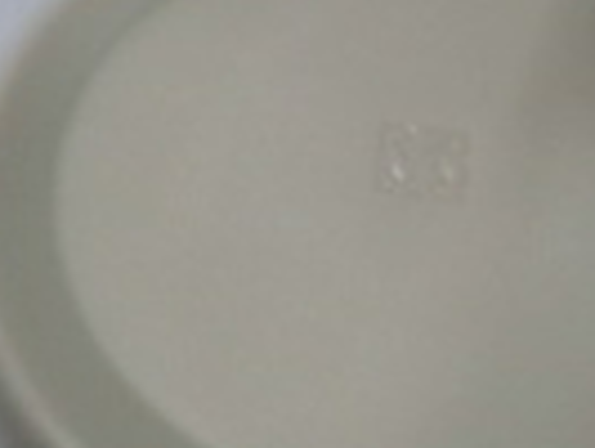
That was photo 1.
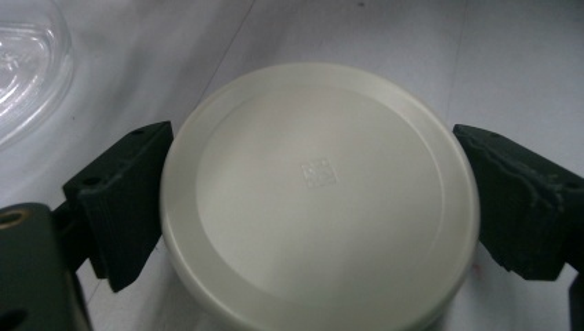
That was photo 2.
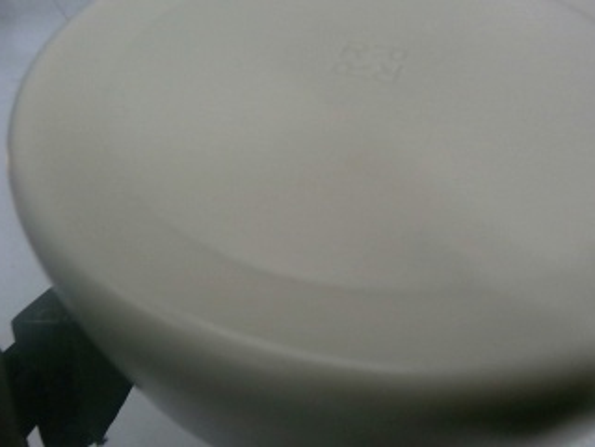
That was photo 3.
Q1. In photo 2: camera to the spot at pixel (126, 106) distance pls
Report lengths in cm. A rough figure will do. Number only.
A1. 12

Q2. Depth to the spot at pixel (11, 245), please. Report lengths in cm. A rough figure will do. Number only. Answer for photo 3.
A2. 18

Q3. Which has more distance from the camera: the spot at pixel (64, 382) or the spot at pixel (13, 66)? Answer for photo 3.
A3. spot at pixel (13, 66)

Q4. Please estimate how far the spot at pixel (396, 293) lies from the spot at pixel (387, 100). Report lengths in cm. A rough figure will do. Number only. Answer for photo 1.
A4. 2

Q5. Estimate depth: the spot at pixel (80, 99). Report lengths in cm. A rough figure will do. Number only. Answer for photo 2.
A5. 12

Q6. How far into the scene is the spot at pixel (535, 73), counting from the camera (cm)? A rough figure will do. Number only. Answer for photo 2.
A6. 12

